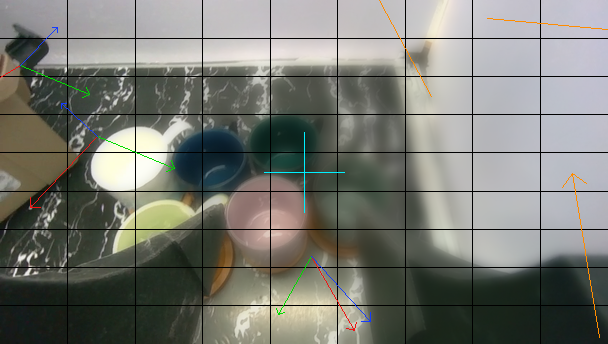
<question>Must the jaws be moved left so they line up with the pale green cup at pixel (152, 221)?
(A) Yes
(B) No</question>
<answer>A</answer>
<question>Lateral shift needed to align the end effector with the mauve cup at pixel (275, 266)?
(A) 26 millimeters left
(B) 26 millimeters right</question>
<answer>A</answer>
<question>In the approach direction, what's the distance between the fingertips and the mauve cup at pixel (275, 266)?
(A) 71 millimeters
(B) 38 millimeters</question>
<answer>A</answer>
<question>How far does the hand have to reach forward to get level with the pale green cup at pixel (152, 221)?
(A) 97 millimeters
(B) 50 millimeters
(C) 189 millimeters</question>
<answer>A</answer>
